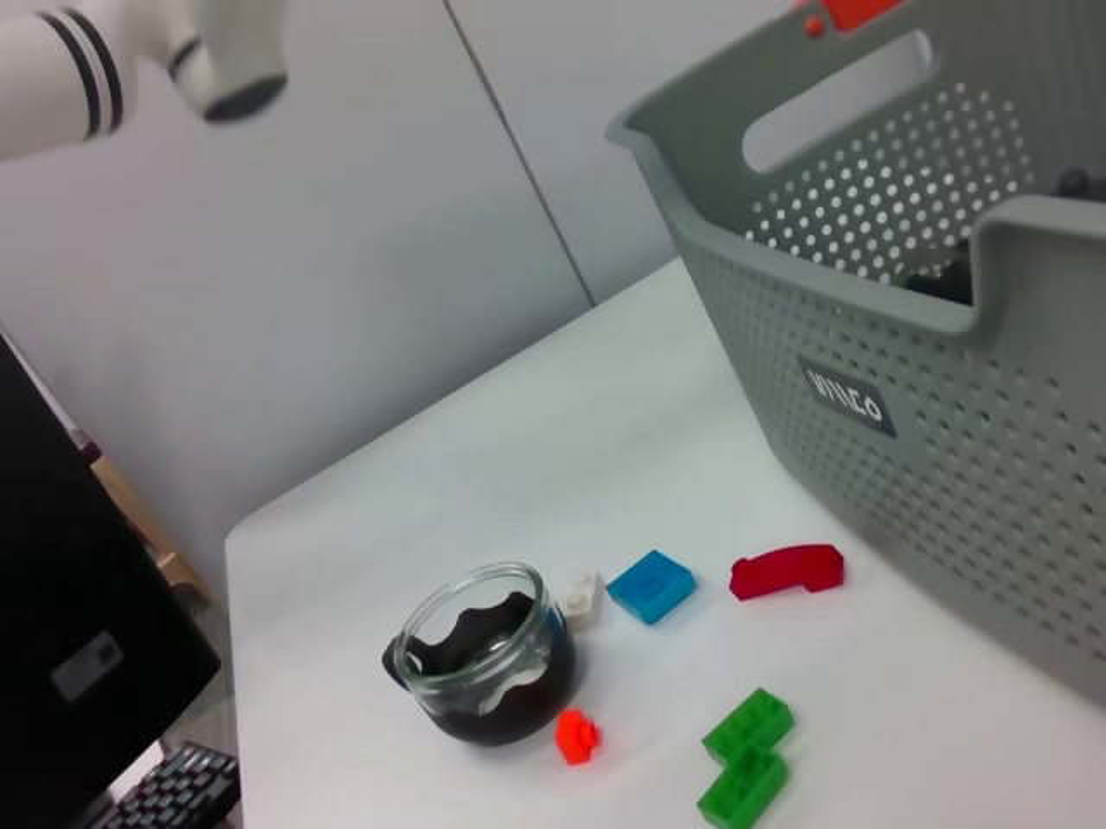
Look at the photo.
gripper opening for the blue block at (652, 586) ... 3.4 cm
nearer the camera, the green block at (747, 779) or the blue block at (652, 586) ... The green block
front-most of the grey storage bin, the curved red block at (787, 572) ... The grey storage bin
